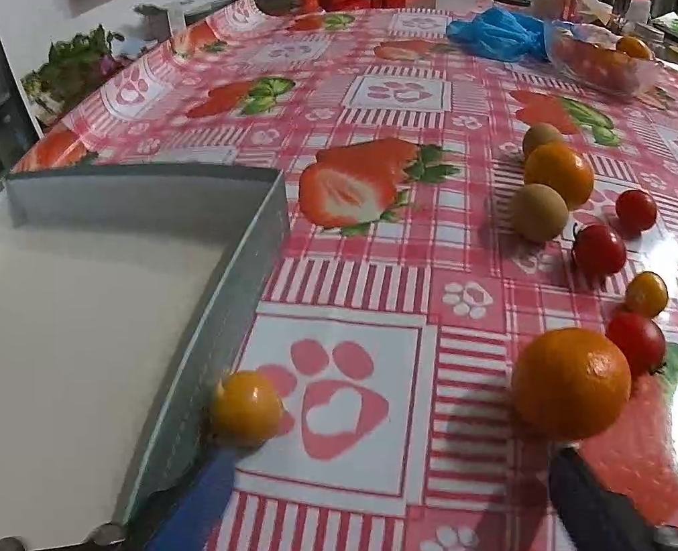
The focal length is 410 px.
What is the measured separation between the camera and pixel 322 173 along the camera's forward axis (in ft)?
0.73

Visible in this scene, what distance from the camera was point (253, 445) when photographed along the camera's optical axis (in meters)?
0.12

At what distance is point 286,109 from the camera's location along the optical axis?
28.8 centimetres

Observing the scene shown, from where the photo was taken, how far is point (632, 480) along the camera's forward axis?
9.8cm

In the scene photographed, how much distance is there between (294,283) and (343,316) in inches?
1.08

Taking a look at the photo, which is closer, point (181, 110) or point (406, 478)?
point (406, 478)

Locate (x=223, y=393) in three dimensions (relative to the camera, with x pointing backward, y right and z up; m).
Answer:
(-0.119, -0.036, -0.035)

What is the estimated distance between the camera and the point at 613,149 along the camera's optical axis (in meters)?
0.23

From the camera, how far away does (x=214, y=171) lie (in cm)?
17.8

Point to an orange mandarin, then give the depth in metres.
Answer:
(572,381), 0.098 metres

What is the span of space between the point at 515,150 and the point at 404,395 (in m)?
0.18

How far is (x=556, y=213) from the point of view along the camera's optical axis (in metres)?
0.16

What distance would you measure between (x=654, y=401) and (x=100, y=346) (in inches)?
8.83

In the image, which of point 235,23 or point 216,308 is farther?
point 235,23

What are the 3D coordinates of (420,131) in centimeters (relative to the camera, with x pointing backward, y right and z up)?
(-24.8, 4.9, 9.2)

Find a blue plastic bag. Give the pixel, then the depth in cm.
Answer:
(496, 31), 35.0 cm

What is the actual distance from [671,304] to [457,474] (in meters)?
0.13

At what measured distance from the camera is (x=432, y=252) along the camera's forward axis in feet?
0.57

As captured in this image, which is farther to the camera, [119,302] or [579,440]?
[119,302]

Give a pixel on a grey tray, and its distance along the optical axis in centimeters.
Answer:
[245,277], 15.1 centimeters

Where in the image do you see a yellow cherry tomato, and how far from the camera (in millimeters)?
[245, 407], 116 millimeters
